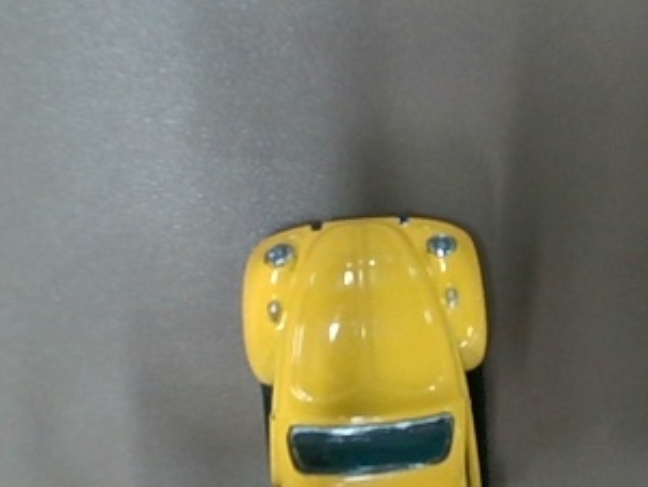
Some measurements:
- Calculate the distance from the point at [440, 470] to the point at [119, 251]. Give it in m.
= 0.079
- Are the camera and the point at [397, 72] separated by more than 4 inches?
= Yep.
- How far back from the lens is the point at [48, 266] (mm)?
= 179
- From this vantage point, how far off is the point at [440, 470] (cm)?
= 15.0
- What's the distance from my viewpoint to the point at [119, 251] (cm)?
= 17.8
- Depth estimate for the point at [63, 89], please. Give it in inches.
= 6.8
